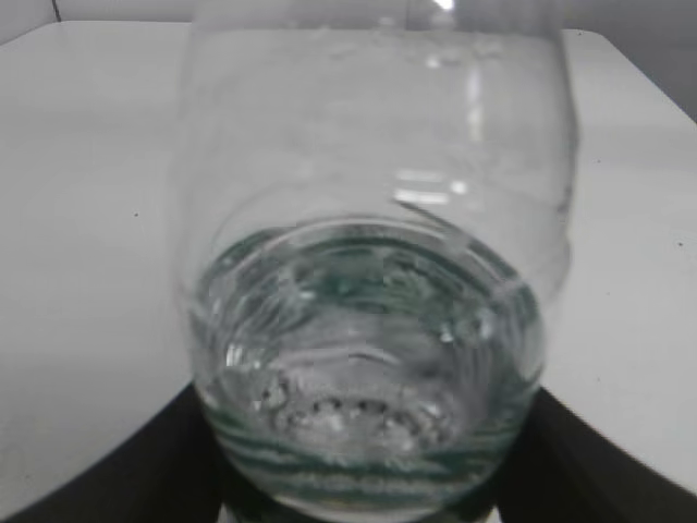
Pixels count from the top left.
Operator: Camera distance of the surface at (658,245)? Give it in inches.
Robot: 10.0 inches
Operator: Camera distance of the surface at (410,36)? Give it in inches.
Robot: 20.7 inches
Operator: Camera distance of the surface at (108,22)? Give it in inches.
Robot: 23.4 inches
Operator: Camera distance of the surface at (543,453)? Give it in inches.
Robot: 3.4 inches
